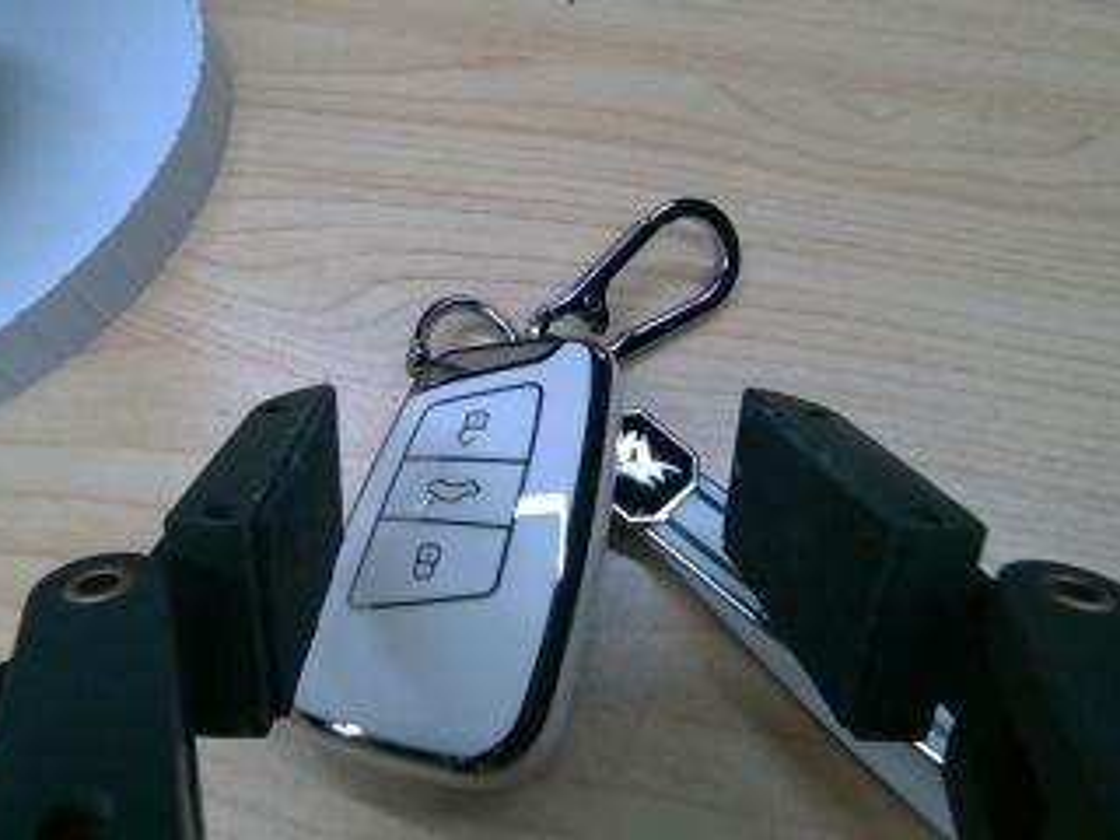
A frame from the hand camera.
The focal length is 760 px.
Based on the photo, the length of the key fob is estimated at 6.5 cm.
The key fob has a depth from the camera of 10.0 cm.
